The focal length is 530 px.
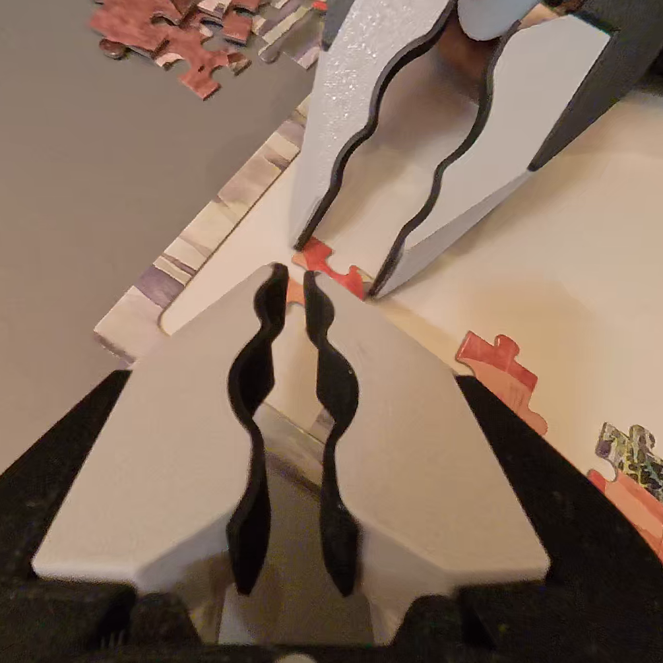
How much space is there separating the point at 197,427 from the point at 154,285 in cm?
10.5

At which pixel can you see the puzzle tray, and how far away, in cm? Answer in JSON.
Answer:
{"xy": [563, 241], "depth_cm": 23.4}

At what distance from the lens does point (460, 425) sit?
0.087 metres

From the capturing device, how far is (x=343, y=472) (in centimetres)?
7.7

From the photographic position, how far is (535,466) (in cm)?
8.0

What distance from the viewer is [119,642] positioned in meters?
0.059

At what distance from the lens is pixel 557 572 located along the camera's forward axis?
0.066 meters

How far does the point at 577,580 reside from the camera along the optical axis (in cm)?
6.5

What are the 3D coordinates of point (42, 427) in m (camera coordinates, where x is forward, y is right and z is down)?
(0.152, -0.085, 0.028)

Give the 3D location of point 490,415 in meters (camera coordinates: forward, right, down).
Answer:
(0.089, 0.026, 0.014)

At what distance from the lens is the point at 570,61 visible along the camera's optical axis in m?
0.156

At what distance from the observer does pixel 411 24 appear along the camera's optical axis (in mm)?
158
